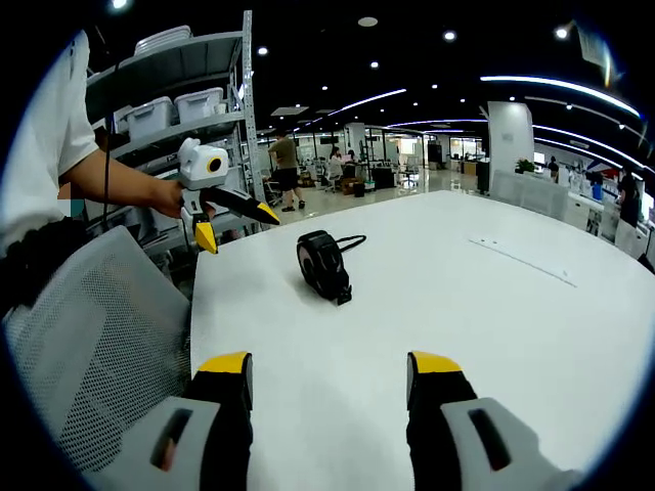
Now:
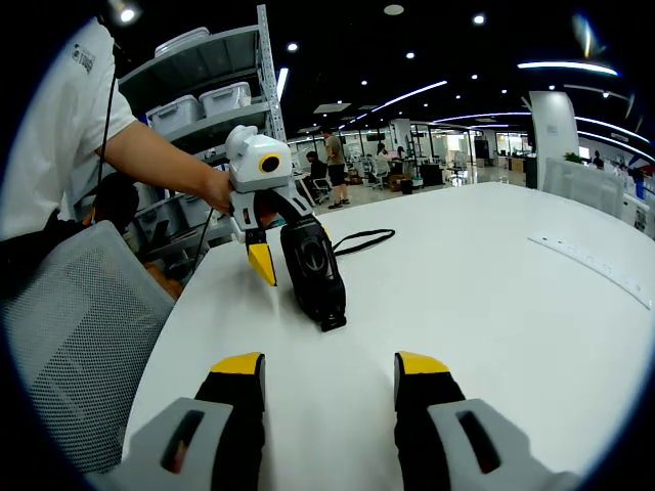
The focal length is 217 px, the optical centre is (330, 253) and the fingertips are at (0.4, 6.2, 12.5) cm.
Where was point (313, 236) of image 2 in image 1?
[329, 243]
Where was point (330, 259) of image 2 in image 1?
[339, 259]
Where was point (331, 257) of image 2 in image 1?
[340, 258]
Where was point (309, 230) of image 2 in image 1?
[325, 239]
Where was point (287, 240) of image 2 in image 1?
[309, 247]
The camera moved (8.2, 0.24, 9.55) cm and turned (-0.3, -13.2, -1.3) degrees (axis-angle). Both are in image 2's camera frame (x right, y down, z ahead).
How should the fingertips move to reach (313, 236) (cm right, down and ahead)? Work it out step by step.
Same point in image 1: (329, 243)
Lens distortion: small
Corrected for the turn = (329, 243) rotated by (0.3, 13.2, 1.3) degrees = (380, 242)
Disparity in x = 380 - 313 = 67 px
Pixels from centre = 380 - 330 = 50 px
Depth = (focal length * move right - pixels from centre * move ahead) / disparity = (217 * 8.2 - 50 * 9.55) / 67 = (1779.4 - 477.5) / 67 = 1301.9 / 67 = 19.4 cm
Right of the camera = (x - centre x) * depth / focal length = (313 - 330) * 19.4 / 217 = -1.5 cm
Down from the camera = (y - centre y) * depth / focal length = (236 - 253) * 19.4 / 217 = -1.5 cm
From the fingertips = (right, down, depth) - fingertips = (-1.5, -1.5, 19.4) - (0.4, 6.2, 12.5) = (-1.9, -7.7, 6.9) cm
Would closing now pinch that exact spot? no
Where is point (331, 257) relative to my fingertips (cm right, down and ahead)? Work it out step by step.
Same point in image 1: (340, 258)
Lens distortion: small
Corrected for the turn = (340, 258) rotated by (0.3, 13.2, 1.3) degrees = (391, 258)
Disparity in x = 391 - 331 = 60 px
Pixels from centre = 391 - 330 = 61 px
Depth = (focal length * move right - pixels from centre * move ahead) / disparity = (217 * 8.2 - 61 * 9.55) / 60 = (1779.4 - 582.55) / 60 = 1196.85 / 60 = 19.9 cm
Right of the camera = (x - centre x) * depth / focal length = (331 - 330) * 19.9 / 217 = 0.1 cm
Down from the camera = (y - centre y) * depth / focal length = (257 - 253) * 19.9 / 217 = 0.4 cm
From the fingertips = (right, down, depth) - fingertips = (0.1, 0.4, 19.9) - (0.4, 6.2, 12.5) = (-0.3, -5.8, 7.4) cm
Would closing now pinch that exact spot? no
